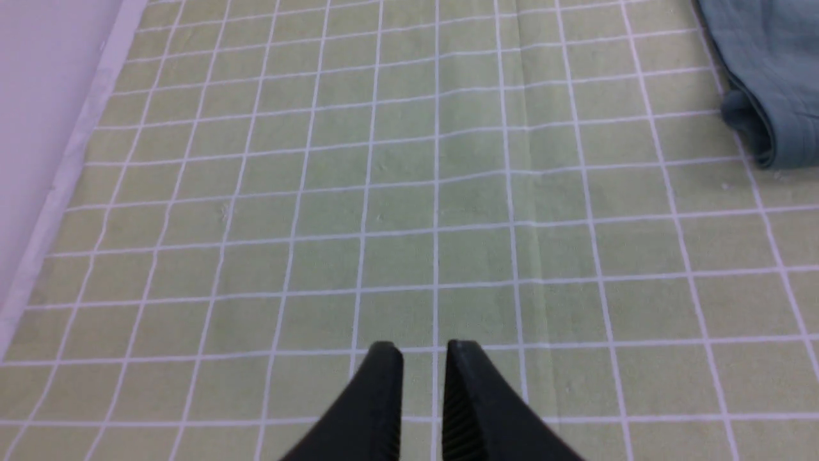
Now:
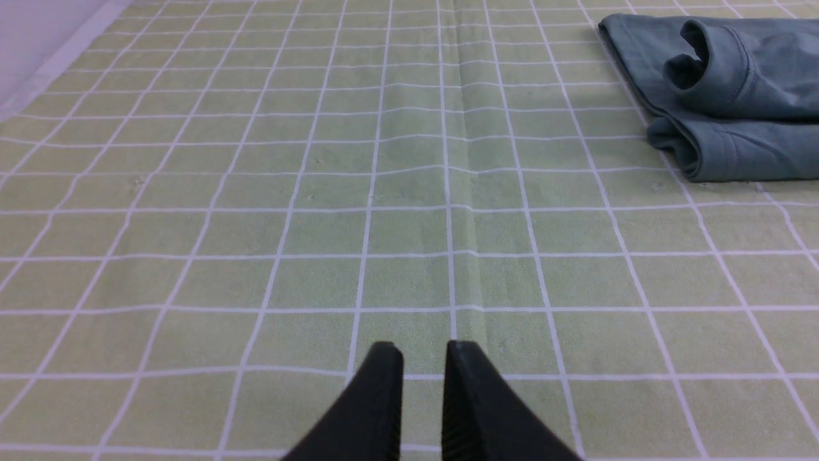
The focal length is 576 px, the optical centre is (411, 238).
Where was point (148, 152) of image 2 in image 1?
[223, 167]
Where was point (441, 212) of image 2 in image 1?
[505, 230]
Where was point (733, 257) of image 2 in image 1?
[798, 274]
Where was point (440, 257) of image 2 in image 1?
[506, 287]
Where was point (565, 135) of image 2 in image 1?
[632, 114]
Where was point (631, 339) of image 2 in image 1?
[688, 376]
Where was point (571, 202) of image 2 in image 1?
[636, 209]
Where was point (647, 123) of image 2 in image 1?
[723, 91]
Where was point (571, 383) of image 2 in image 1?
[630, 425]
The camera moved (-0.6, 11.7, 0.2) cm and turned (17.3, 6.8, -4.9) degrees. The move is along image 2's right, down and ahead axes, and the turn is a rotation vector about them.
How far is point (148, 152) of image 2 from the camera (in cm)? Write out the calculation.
Match in image 1: (223, 167)
Lens distortion: small
With the camera's turn undone = (223, 167) rotated by (-17.3, -6.8, 4.9) degrees = (142, 323)
Disparity in y = 323 - 152 = 171 px
Pixels from centre = 323 - 238 = 85 px
Depth = (focal length * move down - pixels from centre * move ahead) / disparity = (576 * 11.7 - 85 * 0.2) / 171 = (6739.2 - 17) / 171 = 6722.2 / 171 = 39.3 cm
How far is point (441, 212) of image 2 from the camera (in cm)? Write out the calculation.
Match in image 1: (505, 230)
Lens distortion: small
With the camera's turn undone = (505, 230) rotated by (-17.3, -6.8, 4.9) degrees = (431, 413)
Disparity in y = 413 - 212 = 201 px
Pixels from centre = 413 - 238 = 175 px
Depth = (focal length * move down - pixels from centre * move ahead) / disparity = (576 * 11.7 - 175 * 0.2) / 201 = (6739.2 - 35) / 201 = 6704.2 / 201 = 33.4 cm
